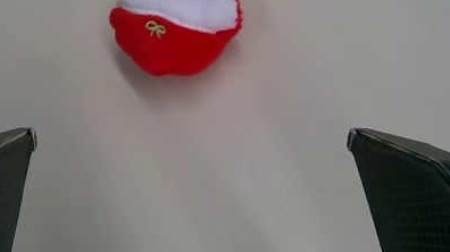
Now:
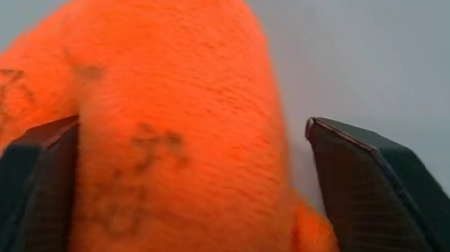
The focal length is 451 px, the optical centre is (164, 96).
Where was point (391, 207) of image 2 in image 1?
on the gripper
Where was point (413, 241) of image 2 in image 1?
on the gripper
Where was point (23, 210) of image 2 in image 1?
on the gripper
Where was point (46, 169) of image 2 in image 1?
on the gripper
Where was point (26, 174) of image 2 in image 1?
on the gripper
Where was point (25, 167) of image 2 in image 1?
on the gripper
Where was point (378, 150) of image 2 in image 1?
on the gripper
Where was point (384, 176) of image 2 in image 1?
on the gripper
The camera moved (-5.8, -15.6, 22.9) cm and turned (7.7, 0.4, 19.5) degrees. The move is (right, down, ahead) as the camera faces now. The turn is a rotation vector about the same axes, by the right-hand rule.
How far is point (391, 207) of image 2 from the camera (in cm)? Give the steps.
In image 1: it moves with the camera, so can't triangulate
Estimated depth ≈ 6.7 cm
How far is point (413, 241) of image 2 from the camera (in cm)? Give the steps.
In image 1: it moves with the camera, so can't triangulate
Estimated depth ≈ 6.2 cm
